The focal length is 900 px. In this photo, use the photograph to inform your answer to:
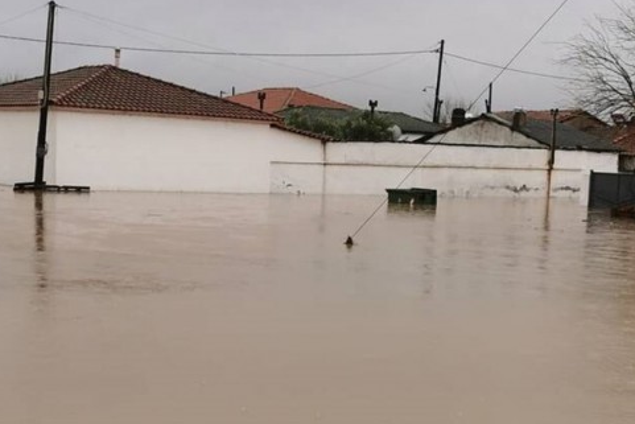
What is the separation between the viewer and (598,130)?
187 feet

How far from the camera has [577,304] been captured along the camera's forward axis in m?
11.3

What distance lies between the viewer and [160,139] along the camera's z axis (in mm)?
34895

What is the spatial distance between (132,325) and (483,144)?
128ft

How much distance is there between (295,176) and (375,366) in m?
31.1

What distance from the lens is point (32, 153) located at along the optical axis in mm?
34282

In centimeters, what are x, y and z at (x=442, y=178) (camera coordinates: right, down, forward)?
(584, -154, 4140)

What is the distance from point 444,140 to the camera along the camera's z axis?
1913 inches

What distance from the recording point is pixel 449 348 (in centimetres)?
847

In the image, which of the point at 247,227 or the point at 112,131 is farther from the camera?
the point at 112,131

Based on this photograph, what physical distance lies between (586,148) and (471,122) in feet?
20.4

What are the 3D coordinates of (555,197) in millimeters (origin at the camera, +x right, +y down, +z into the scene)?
(11552, -698, 42840)

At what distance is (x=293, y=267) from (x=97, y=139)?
21.2 meters

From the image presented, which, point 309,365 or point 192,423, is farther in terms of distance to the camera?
point 309,365

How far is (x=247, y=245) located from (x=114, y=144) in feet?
58.7

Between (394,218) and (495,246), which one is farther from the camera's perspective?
(394,218)

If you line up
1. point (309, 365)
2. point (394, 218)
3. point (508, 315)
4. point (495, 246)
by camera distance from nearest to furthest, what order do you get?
point (309, 365), point (508, 315), point (495, 246), point (394, 218)

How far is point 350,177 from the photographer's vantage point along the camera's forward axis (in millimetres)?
39901

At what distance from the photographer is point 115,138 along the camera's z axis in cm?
3386

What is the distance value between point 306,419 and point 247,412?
1.38ft

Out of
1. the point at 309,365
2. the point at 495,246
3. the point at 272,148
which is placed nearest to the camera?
the point at 309,365

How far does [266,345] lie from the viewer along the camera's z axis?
27.4 ft

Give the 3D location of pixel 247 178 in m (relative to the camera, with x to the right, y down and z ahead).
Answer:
(-2.82, -1.36, 36.99)
